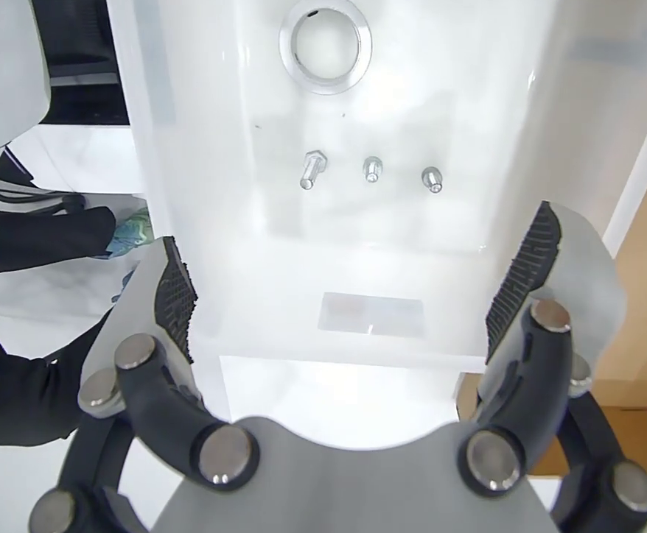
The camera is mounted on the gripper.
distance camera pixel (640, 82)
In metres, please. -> 0.108 metres
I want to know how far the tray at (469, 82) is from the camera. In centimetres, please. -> 18.5 centimetres
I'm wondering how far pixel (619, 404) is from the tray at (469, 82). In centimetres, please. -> 36.0 centimetres
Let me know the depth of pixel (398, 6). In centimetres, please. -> 16.8 centimetres
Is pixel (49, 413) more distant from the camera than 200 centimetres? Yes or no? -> No
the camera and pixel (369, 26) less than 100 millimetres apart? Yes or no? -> No
